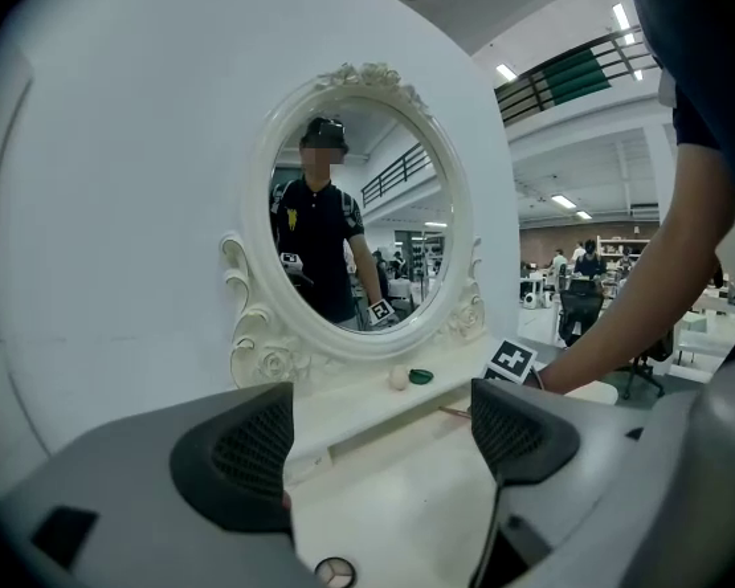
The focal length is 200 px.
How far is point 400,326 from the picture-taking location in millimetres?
478

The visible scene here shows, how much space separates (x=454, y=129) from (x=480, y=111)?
25.4 cm

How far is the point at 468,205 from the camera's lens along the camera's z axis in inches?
18.85

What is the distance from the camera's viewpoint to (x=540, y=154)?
1437 mm

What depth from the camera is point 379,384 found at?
41.9 centimetres

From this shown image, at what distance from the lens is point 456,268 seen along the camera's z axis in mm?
507

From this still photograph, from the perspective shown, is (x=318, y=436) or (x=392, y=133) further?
(x=392, y=133)

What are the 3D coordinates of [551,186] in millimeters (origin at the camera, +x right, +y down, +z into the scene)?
(3506, -2055, 2629)

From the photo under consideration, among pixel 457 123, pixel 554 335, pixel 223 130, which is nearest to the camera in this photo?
pixel 223 130

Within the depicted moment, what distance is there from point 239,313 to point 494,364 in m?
0.426

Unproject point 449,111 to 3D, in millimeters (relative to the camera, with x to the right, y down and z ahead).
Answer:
(258, -592, 473)

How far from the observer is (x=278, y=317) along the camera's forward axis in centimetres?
34.1

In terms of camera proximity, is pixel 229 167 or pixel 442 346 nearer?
pixel 229 167

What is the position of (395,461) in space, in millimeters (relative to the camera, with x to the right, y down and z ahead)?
(46, 311, 308)

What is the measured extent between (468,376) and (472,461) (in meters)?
0.178

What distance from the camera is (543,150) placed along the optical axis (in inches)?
53.47

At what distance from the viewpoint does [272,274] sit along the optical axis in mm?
322

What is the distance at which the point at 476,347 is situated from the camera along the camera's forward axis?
1.763 feet

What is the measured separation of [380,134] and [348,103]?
4.25 inches

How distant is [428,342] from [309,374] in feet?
0.981

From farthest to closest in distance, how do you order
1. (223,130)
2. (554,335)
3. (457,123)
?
(554,335), (457,123), (223,130)

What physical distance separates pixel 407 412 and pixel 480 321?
0.342 meters
